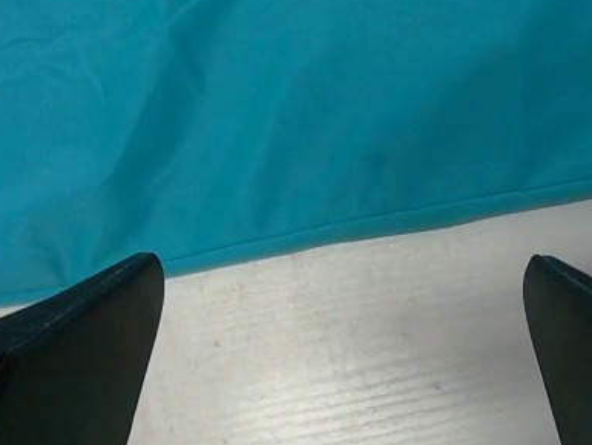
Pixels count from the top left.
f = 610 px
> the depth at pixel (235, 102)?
about 10.2 inches
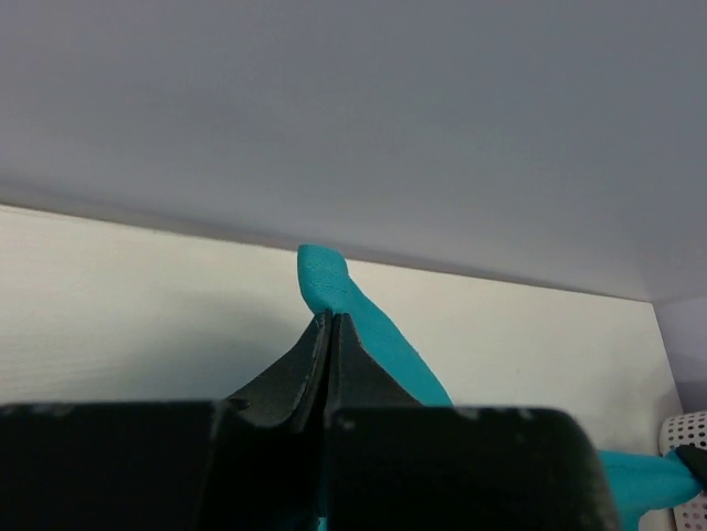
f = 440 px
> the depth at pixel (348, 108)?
about 6.5 inches
